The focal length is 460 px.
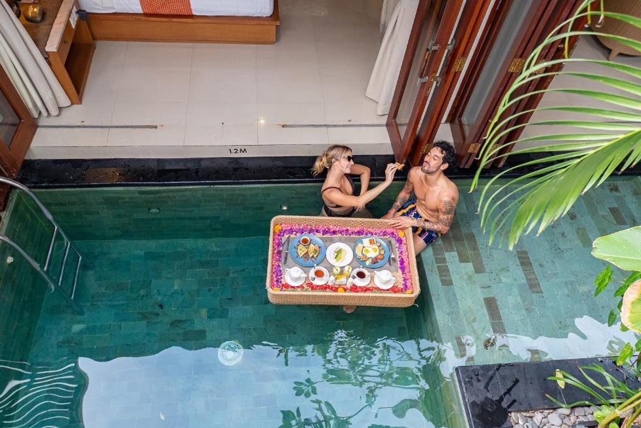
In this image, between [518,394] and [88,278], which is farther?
[88,278]

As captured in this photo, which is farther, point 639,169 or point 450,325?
point 639,169

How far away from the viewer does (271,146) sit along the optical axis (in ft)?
14.4

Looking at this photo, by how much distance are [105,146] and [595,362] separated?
14.3 feet

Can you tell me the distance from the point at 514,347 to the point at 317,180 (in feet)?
6.86

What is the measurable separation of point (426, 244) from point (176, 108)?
278 cm

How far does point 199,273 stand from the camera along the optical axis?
4201 mm

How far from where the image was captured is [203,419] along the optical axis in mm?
3501

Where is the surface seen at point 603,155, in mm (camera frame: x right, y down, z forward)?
(856, -176, 1381)

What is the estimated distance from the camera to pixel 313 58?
5367 mm

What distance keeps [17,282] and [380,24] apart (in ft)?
15.8

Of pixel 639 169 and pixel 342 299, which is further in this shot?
pixel 639 169

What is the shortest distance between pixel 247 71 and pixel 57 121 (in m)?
1.96

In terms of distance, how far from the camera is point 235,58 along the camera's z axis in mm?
5217

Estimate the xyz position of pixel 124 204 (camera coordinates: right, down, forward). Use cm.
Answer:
(-173, -8, 406)

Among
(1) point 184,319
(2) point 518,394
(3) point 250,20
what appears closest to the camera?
(2) point 518,394

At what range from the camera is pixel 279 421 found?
353 centimetres

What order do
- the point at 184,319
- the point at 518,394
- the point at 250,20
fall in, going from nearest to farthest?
the point at 518,394, the point at 184,319, the point at 250,20

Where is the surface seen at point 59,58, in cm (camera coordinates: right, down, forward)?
(-234, -139, 412)

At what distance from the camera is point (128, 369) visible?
3.67 m

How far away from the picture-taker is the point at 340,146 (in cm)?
368

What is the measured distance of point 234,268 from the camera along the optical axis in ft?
14.0

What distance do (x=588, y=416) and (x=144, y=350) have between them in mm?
3349
